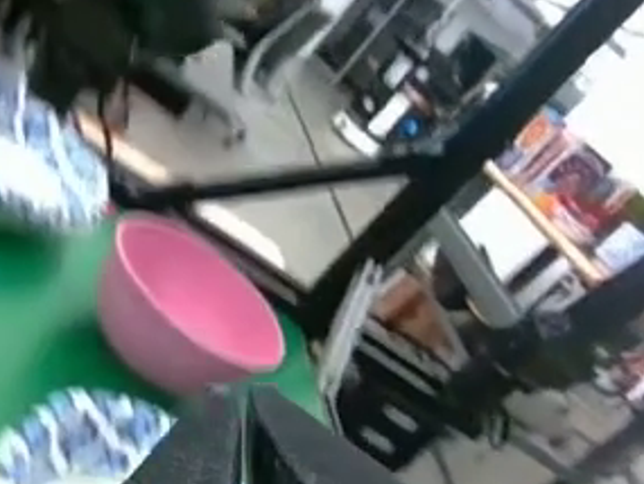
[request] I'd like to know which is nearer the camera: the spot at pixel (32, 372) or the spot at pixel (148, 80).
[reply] The spot at pixel (32, 372).
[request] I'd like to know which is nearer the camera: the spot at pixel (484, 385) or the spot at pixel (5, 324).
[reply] The spot at pixel (5, 324).
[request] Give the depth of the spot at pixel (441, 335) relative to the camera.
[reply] 348.5 cm.
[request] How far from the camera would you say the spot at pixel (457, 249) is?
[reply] 349.2 cm.
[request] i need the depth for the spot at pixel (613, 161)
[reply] 353.0 cm.
